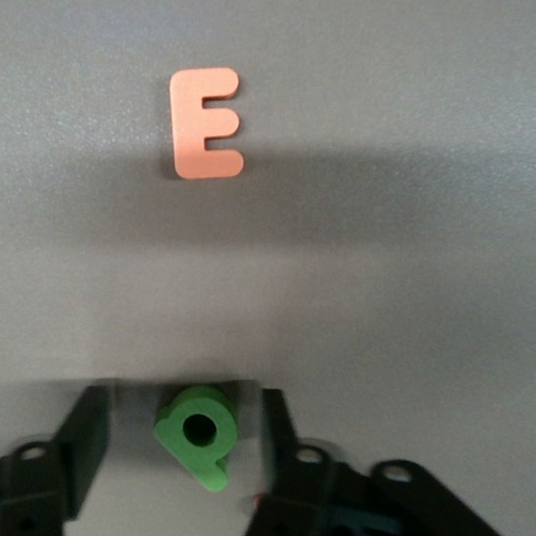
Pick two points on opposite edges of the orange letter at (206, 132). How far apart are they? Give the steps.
Actual span ≈ 3.1 cm
Edge pixels: (203, 69), (209, 177)
Span in the image = sqrt((209 - 203)^2 + (177 - 69)^2) = 108 px
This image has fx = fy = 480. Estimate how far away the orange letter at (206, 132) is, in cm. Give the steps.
Depth = focal length * actual span / span in the image = 480 * 3.1 / 108 = 13.8 cm
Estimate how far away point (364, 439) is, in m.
0.164
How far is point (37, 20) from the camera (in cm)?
14.0
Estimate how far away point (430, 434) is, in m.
0.164
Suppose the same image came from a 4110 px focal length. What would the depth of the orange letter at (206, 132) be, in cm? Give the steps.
Depth = focal length * actual span / span in the image = 4110 * 3.1 / 108 = 118.0 cm
